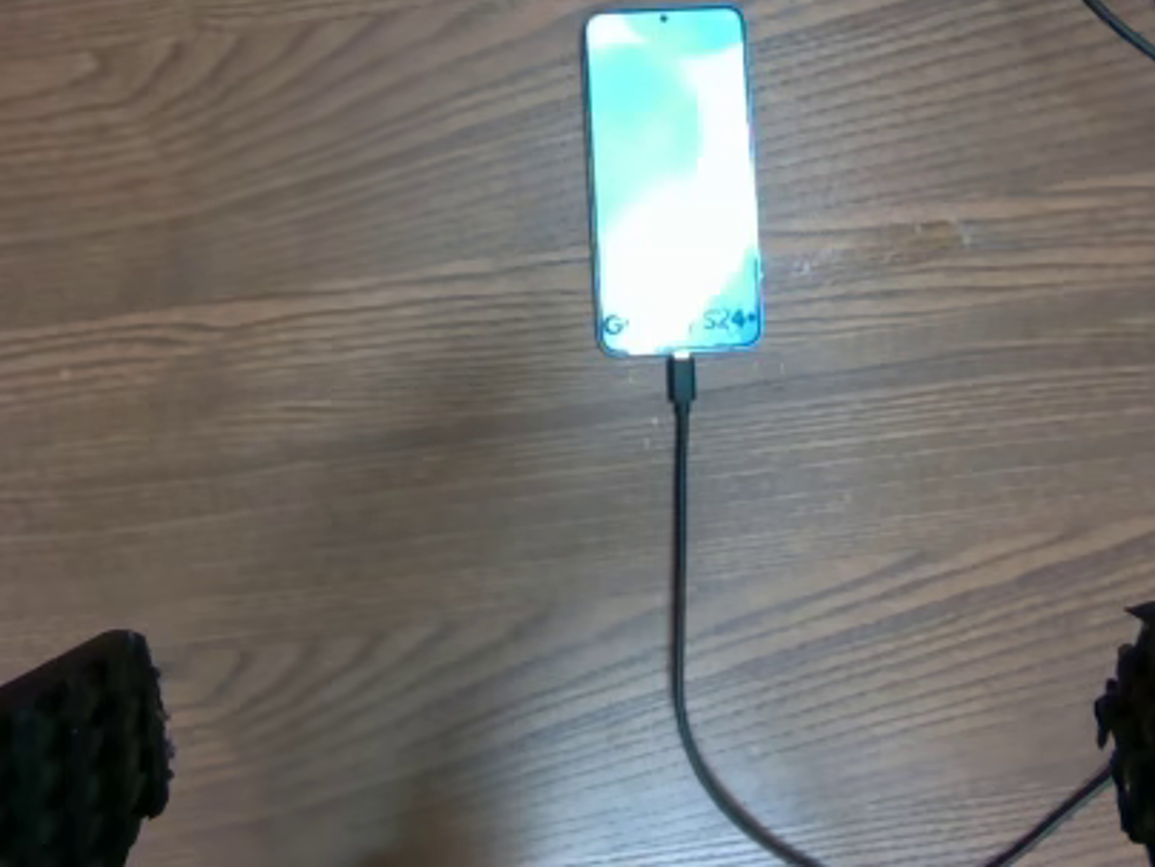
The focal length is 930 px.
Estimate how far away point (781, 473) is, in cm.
43.7
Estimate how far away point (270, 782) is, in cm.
43.2
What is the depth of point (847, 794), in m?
0.440
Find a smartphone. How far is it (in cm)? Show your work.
Pixel: (678, 276)
Endpoints: (664, 10), (681, 350)
Apparent size = √((681 - 664)² + (350 - 10)²) = 340 px
Real size ≈ 15.5 cm
Distance from the camera = focal length × real size / apparent size = 930 × 15.5 / 340 = 42.4 cm
